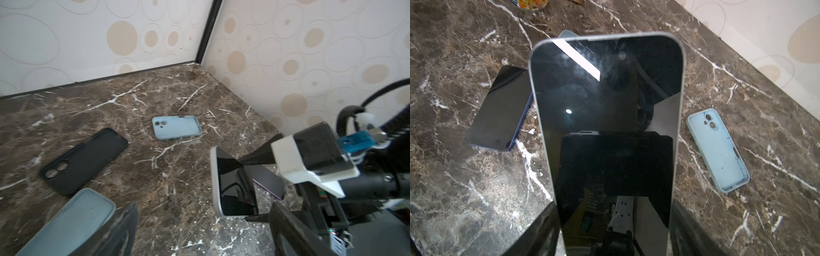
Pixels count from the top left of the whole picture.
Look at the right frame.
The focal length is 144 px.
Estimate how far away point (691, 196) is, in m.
0.258
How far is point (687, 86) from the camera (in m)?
0.334
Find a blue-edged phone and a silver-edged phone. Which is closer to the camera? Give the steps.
Blue-edged phone: at (498, 108), depth: about 24.6 cm
Silver-edged phone: at (605, 100), depth: about 7.0 cm
Depths: 7.0 < 24.6
Closer to the camera: silver-edged phone
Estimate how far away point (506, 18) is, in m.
0.315
